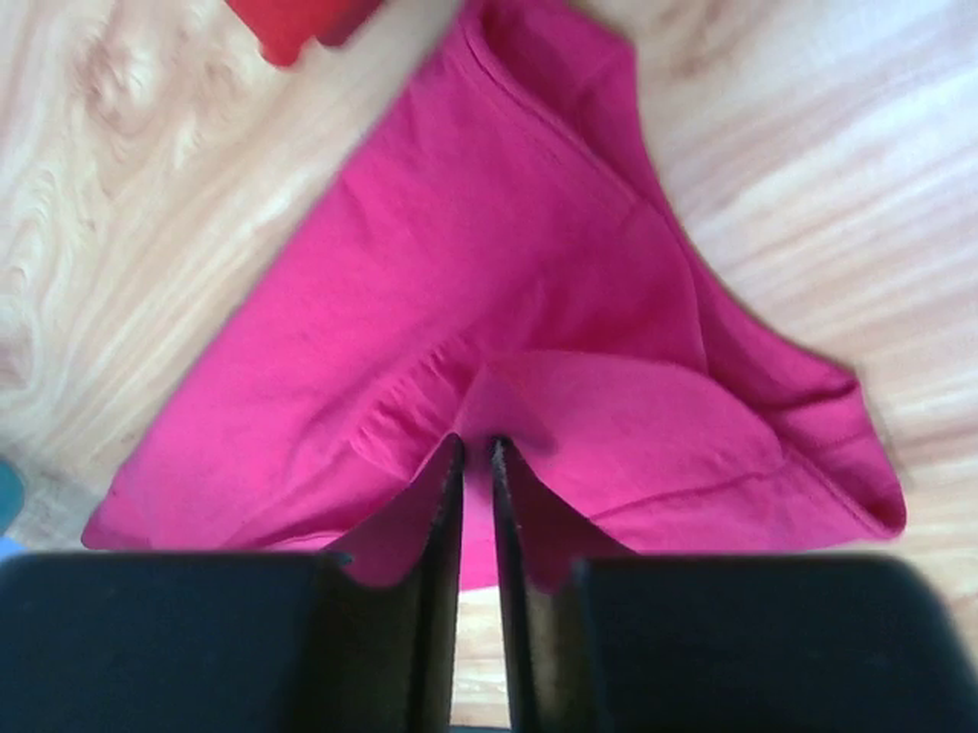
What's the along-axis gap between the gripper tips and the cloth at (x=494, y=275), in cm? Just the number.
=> 9.3
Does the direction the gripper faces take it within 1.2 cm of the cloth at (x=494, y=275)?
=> no
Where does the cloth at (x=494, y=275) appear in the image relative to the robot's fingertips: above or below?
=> above
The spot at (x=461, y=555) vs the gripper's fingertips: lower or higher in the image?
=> lower
